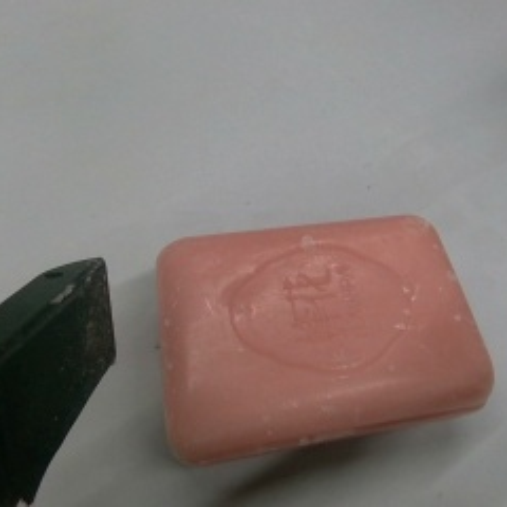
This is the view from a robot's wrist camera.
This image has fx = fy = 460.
Q1. Let's figure out how wide the soap bar is. I need it in cm. Return JSON.
A1. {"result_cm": 5.1}

Q2. How long is the soap bar from one end to the other? I need it in cm. Return JSON.
A2. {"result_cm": 7.2}

